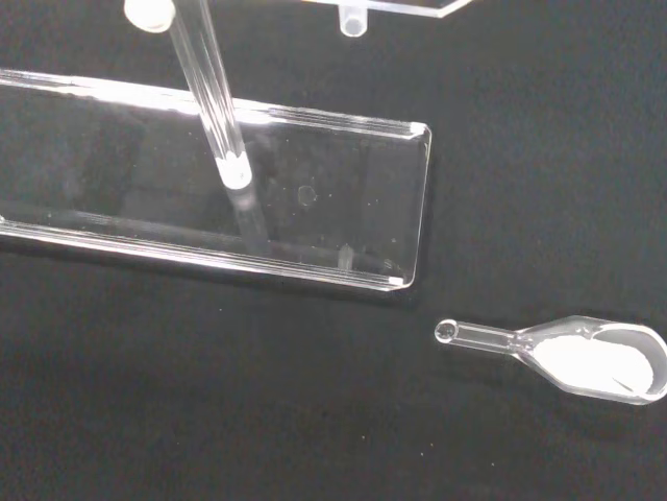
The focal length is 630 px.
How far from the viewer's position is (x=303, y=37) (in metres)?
0.382

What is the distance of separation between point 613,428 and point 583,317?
5.2 cm

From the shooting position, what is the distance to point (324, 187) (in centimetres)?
34.1

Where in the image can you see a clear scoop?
[569, 352]

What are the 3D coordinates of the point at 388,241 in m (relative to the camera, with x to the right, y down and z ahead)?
(0.027, -0.005, 0.329)

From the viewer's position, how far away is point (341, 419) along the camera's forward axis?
0.970ft

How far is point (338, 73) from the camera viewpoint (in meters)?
0.371

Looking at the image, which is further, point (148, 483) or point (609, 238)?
point (609, 238)

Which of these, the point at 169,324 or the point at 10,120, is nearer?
the point at 169,324

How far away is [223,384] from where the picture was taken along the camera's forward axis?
11.87 inches

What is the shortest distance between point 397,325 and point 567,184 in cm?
12.2

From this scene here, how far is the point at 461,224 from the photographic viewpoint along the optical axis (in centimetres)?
33.4

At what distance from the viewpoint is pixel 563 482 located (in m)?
0.286

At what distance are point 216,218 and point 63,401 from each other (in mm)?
113

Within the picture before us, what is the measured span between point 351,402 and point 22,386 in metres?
0.154

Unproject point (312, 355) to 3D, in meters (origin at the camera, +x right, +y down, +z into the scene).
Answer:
(-0.012, 0.050, 0.307)

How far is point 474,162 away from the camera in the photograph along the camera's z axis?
1.145 feet

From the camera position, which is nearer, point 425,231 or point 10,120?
point 425,231
